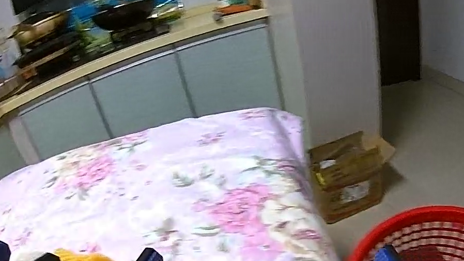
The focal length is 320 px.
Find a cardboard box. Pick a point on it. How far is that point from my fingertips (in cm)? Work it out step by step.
Where the fingertips would meet: at (271, 257), depth ≈ 12.9 cm
Cardboard box: at (347, 167), depth ≈ 113.4 cm
Ahead = object depth − fingertip depth = 113.4 − 12.9 = 100.5 cm
Right of the fingertips ≈ 28.5 cm
Down from the fingertips ≈ -4.5 cm
Total distance = √(ahead² + right² + down²) = √(100.5² + 28.5² + (-4.5)²) = 104.6 cm
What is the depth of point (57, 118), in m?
1.077
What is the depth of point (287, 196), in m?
0.355
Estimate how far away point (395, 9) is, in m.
1.924
